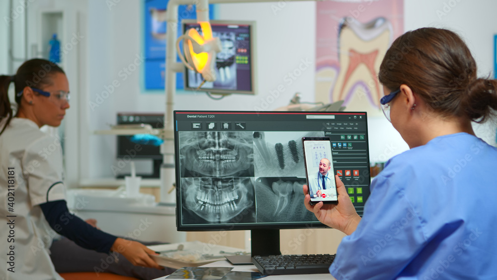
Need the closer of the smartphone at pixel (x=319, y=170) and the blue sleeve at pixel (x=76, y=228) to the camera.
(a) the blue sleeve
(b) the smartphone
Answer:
(b) the smartphone
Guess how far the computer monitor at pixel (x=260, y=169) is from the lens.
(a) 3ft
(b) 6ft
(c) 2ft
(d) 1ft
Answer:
(b) 6ft
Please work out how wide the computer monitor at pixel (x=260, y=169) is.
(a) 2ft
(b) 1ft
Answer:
(a) 2ft
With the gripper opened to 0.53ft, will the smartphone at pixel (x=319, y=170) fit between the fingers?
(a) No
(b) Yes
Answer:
(b) Yes
